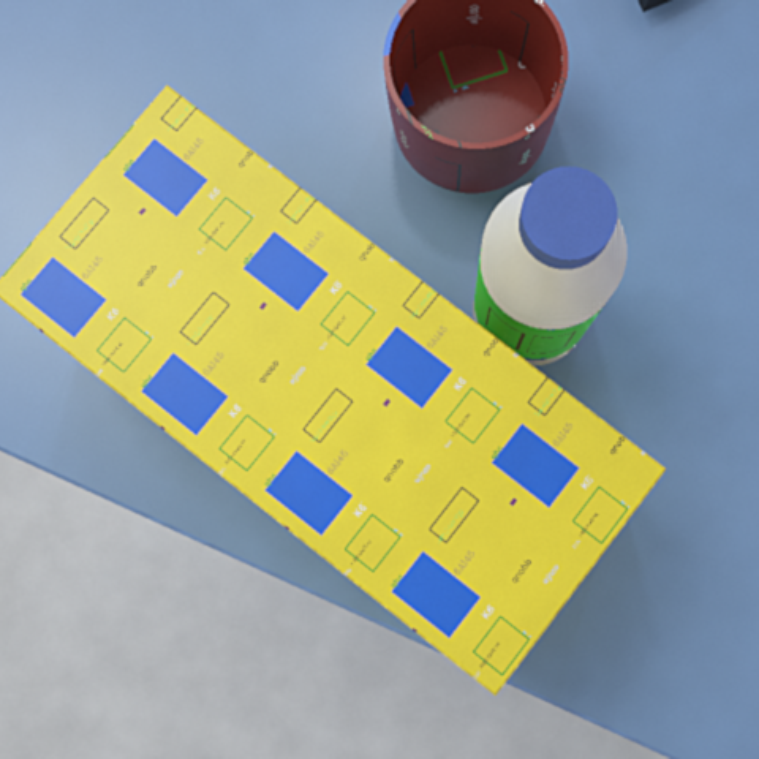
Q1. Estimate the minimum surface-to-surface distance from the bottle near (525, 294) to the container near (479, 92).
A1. 1.2 inches.

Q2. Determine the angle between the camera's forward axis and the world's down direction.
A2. 9 deg.

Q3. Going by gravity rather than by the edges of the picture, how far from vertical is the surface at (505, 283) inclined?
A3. 23 deg.

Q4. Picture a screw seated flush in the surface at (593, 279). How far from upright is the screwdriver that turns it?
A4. 67 deg.

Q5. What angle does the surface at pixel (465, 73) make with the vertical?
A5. 90 deg.

